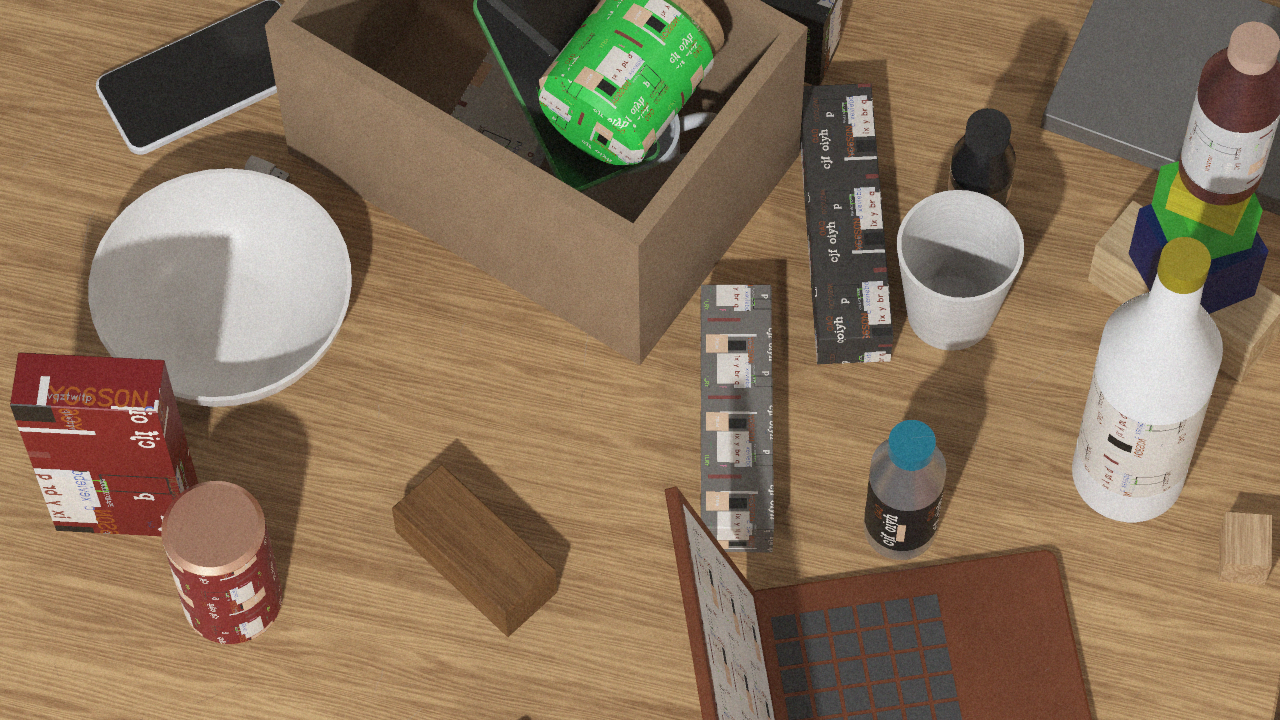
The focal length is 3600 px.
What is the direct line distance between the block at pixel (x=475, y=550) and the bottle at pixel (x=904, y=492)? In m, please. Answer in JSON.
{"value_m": 0.28}
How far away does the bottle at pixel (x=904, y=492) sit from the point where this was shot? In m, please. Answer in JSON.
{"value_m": 2.32}
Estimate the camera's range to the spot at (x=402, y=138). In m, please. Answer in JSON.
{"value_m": 2.41}
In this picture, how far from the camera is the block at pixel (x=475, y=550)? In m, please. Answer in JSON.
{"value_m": 2.36}
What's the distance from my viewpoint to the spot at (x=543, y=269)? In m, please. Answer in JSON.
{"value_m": 2.44}
